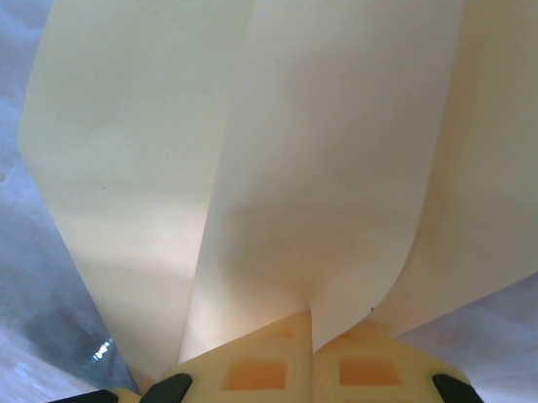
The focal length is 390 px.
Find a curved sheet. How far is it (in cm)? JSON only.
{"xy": [336, 113], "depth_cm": 6.4}
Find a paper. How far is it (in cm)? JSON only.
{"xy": [132, 80], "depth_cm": 7.6}
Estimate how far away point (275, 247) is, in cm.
8.2
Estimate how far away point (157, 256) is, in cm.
9.9
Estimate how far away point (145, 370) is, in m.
0.130
